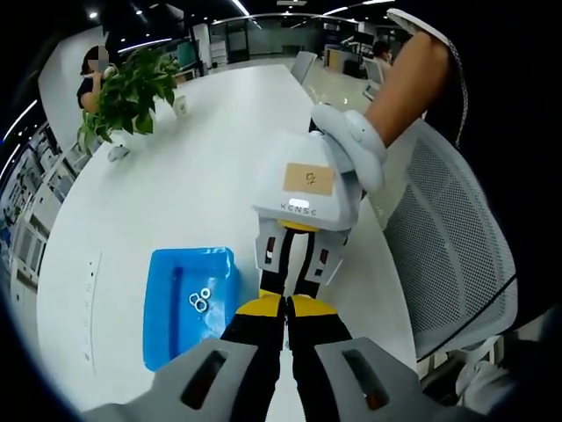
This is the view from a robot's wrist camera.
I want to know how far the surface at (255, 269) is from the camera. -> 9.7 inches
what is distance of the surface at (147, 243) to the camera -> 10.6 inches
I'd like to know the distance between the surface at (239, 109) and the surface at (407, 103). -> 22.4 inches
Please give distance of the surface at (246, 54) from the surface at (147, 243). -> 269.0 inches
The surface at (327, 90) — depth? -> 110.6 inches
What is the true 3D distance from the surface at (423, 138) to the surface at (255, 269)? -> 14.0 inches
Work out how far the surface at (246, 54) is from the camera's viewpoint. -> 175.5 inches
